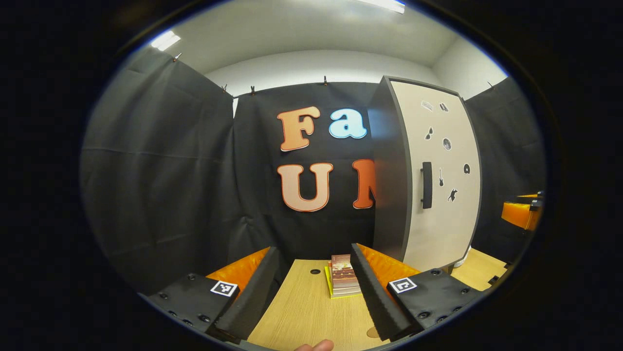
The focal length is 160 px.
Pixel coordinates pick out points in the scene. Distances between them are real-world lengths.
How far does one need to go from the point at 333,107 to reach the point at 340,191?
61.7cm

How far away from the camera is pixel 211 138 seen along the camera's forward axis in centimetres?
72.1

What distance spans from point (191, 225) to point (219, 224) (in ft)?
0.611

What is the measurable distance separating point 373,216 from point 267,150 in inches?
31.52

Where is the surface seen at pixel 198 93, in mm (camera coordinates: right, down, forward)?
(-640, -541, 591)

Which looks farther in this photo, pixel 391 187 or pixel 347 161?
pixel 347 161

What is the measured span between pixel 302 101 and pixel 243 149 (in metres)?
0.539

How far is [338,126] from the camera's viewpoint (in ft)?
2.991

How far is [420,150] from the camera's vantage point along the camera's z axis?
0.371 metres

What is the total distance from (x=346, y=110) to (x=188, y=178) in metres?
1.006

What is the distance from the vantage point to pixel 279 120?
953mm

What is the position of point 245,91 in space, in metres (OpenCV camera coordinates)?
(-0.533, -0.791, 1.014)

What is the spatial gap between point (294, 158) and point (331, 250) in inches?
27.50

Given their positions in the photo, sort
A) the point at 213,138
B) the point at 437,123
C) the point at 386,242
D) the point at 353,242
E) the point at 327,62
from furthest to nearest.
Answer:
the point at 327,62 → the point at 353,242 → the point at 213,138 → the point at 386,242 → the point at 437,123

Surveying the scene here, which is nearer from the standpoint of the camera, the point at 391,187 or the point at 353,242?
the point at 391,187

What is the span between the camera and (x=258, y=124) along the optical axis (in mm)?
965

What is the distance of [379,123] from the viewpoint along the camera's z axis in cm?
57.3

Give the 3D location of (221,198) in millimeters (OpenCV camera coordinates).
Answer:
(-478, 131, 731)

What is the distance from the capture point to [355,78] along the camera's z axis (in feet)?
3.256

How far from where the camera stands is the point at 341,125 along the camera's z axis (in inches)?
35.85

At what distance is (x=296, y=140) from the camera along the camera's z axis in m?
0.929

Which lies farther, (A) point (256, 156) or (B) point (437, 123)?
(A) point (256, 156)

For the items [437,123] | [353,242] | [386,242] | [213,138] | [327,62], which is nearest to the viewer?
[437,123]
